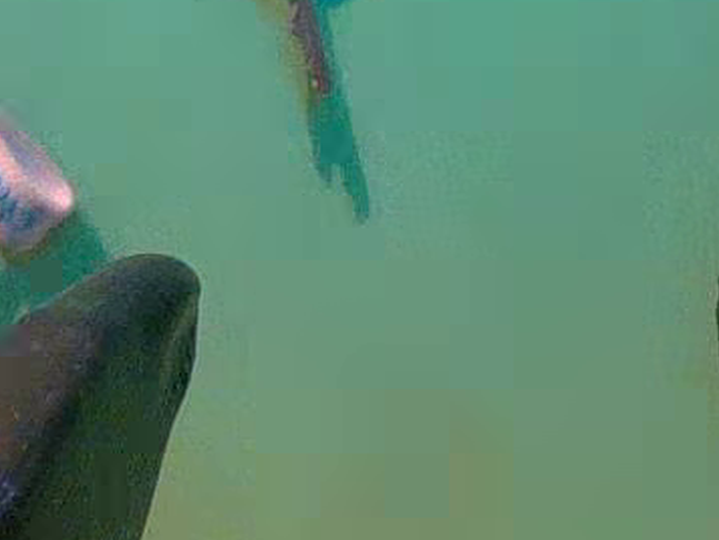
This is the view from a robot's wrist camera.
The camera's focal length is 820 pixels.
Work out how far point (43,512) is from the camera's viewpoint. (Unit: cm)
6.6 centimetres
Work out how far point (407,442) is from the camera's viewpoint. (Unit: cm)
23.0 centimetres
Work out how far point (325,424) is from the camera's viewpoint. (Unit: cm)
22.2 centimetres
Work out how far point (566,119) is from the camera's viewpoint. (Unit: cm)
19.7 centimetres
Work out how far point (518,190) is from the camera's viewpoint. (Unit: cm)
20.2 centimetres
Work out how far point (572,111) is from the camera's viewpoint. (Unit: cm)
19.6 centimetres
